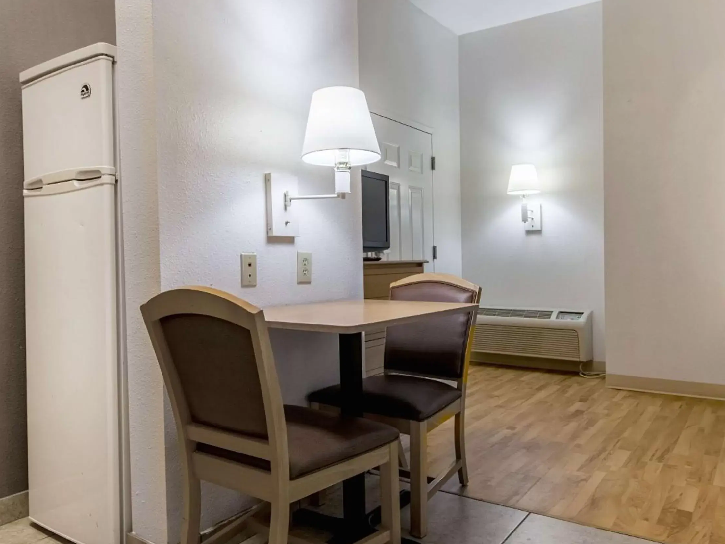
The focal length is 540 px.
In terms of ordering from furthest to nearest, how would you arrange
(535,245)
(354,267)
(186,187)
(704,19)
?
(535,245)
(704,19)
(354,267)
(186,187)

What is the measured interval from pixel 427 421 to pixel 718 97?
3.20 metres

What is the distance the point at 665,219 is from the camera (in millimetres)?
3777

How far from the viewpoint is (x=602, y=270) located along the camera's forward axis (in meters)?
4.61

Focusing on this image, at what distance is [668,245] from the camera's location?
3771 millimetres

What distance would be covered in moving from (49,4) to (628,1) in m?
3.71

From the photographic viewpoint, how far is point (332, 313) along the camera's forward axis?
1.77 meters

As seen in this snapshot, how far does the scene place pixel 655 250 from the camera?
3.82 meters

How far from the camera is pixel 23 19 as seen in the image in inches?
84.9

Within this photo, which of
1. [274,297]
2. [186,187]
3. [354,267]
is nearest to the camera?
[186,187]

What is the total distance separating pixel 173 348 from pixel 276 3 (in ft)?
4.59

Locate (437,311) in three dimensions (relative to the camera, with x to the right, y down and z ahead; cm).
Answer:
(24, 13, 177)

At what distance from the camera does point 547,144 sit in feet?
15.9

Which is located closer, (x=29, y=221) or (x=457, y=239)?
(x=29, y=221)

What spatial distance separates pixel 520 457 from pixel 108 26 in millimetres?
2772

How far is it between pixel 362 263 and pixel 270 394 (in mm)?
1411

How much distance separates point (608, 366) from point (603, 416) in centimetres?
79

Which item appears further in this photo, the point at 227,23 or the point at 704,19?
the point at 704,19

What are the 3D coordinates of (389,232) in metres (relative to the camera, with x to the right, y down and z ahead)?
(0.18, -0.27, 3.71)

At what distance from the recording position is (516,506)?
2.14m

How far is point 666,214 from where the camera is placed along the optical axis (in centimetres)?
377

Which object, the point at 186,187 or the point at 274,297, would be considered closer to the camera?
the point at 186,187

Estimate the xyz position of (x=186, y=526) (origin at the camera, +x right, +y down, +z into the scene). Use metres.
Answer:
(-0.48, 0.69, 1.51)
